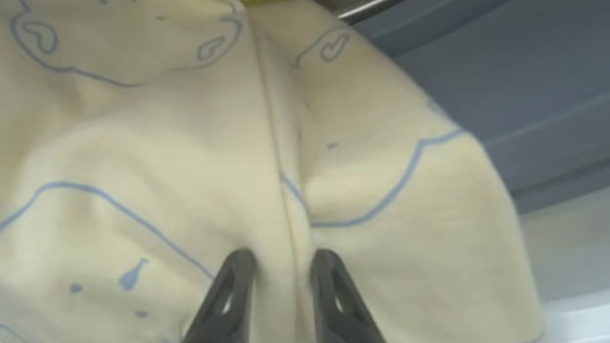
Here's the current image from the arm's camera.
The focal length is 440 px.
> Calculate the distance from point [524, 75] to the clothes near [141, 244]. [cm] Reply in plain English.
Just about 9.3 centimetres.
> Estimate depth: point [39, 233]. [cm] Reply in plain English.
It's roughly 9.6 centimetres from the lens.
> Point [67, 102] and point [560, 340]: how much farther off is the second one in cm? Reply in plain English.
4.6 centimetres farther.
